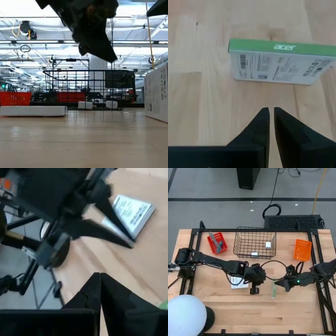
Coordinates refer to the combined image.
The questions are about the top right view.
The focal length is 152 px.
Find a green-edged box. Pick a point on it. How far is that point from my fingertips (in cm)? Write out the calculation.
Where the fingertips would meet: at (270, 112), depth ≈ 11.0 cm
Green-edged box: at (282, 62), depth ≈ 16.6 cm
Ahead = object depth − fingertip depth = 16.6 − 11.0 = 5.6 cm
Right of the fingertips ≈ 1.8 cm
Down from the fingertips ≈ -4.4 cm
Straight-line distance = √(ahead² + right² + down²) = √(5.6² + 1.8² + (-4.4)²) = 7.3 cm
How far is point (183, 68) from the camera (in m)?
0.227
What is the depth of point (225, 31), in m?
0.252
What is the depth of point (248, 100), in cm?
21.5
